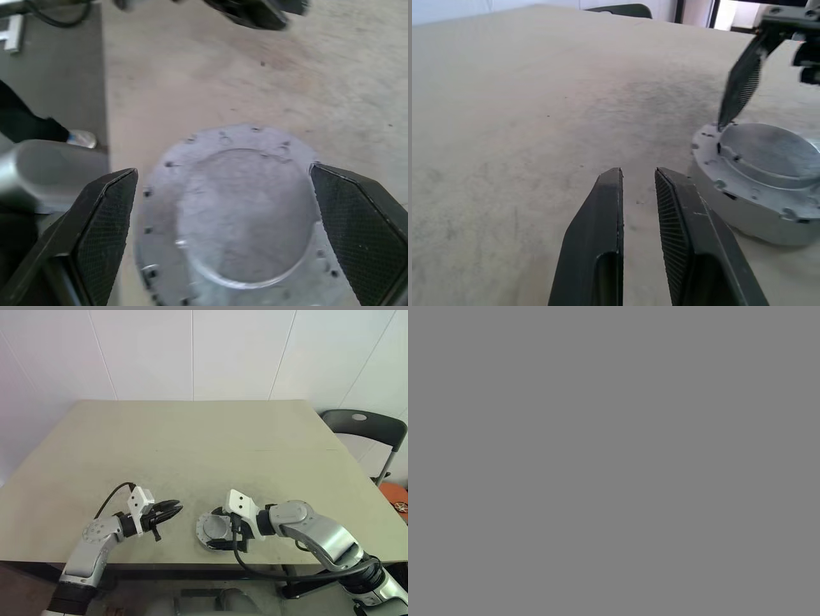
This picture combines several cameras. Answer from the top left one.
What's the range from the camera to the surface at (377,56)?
The distance from the camera to the surface at (377,56) is 18.2 cm.
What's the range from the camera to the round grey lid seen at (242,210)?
The distance from the camera to the round grey lid seen at (242,210) is 9.7 cm.
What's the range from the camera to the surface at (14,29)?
The distance from the camera to the surface at (14,29) is 112.4 cm.
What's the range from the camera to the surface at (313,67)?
The distance from the camera to the surface at (313,67) is 18.3 cm.
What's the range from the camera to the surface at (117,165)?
The distance from the camera to the surface at (117,165) is 16.3 cm.
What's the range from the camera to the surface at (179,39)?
The distance from the camera to the surface at (179,39) is 20.3 cm.
